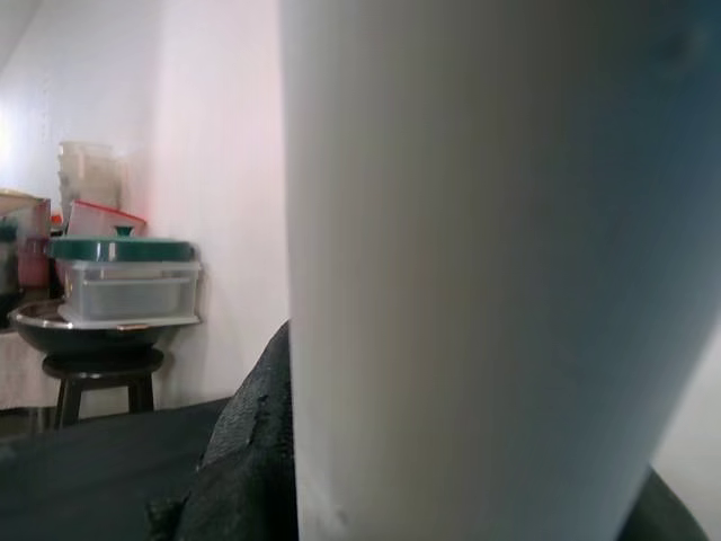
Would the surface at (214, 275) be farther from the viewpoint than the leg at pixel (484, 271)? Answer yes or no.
Yes

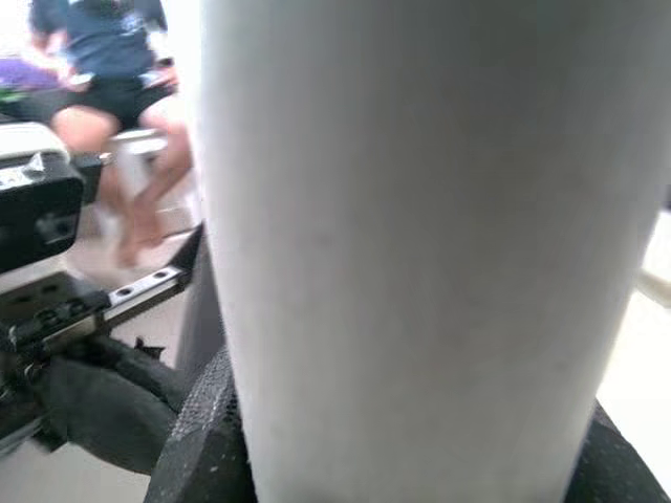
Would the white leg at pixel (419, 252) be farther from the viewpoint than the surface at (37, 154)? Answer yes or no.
No

